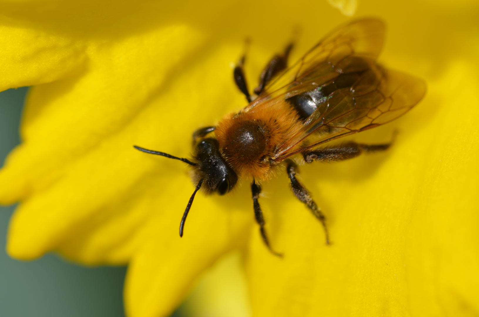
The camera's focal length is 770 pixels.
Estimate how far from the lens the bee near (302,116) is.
Roughly 4.5 centimeters.
